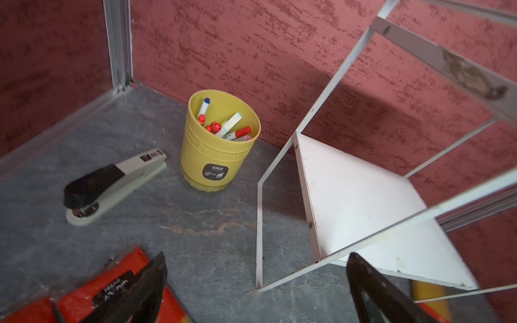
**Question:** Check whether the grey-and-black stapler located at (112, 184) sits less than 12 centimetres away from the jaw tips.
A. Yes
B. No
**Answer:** B

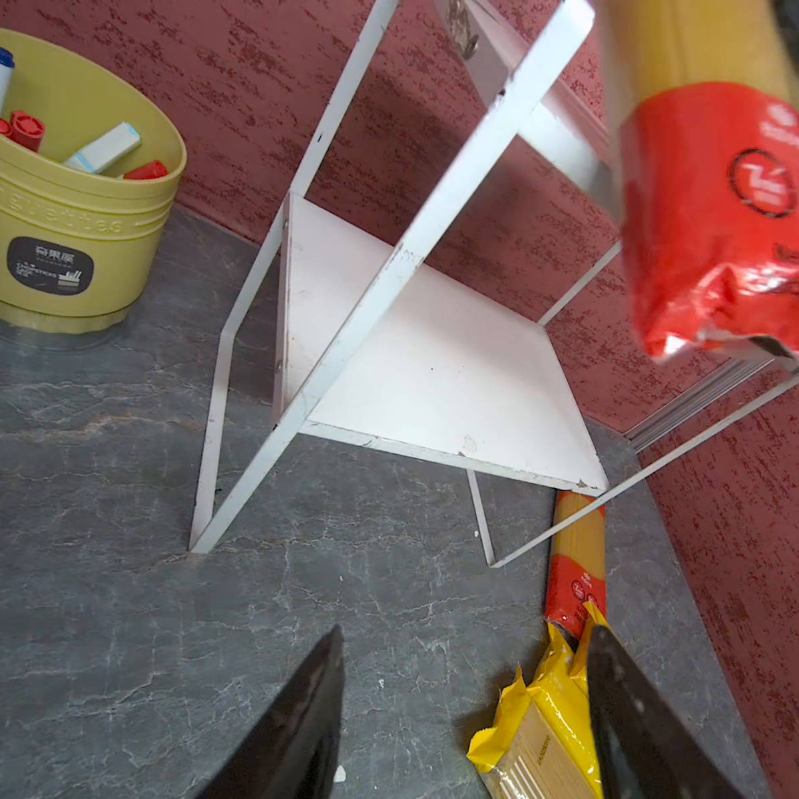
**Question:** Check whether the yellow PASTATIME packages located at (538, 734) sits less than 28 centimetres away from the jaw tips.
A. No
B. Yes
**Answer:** A

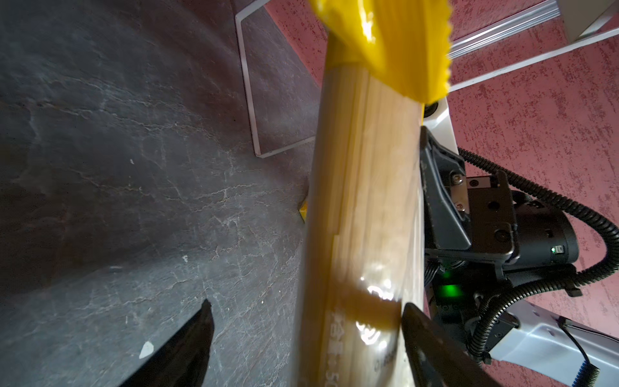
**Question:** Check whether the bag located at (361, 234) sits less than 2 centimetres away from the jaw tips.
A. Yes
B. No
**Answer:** B

